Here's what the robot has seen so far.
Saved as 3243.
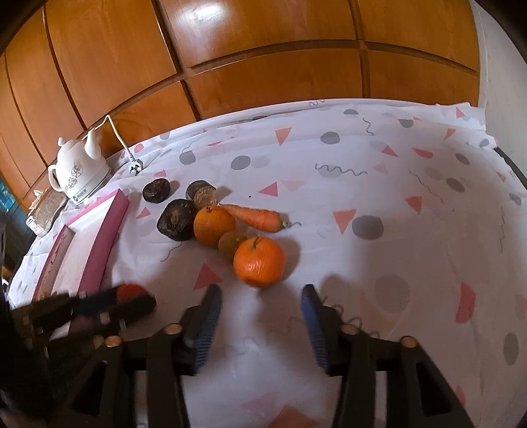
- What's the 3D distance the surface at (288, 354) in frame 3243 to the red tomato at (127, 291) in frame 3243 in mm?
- 131mm
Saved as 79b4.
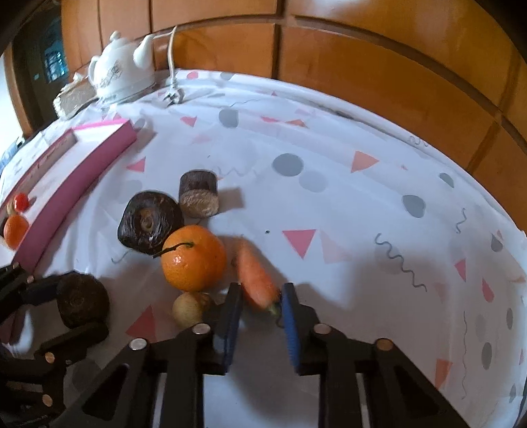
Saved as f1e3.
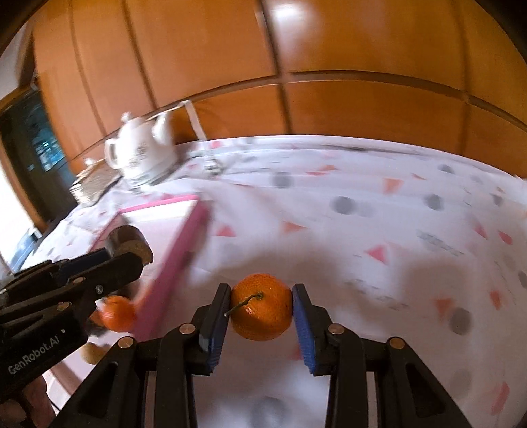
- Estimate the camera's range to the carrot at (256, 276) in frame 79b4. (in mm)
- 117mm
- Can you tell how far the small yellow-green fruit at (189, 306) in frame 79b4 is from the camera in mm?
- 96mm
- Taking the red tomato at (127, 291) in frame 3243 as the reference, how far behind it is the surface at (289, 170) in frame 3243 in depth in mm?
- 137mm
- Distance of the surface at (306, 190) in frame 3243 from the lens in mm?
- 234mm
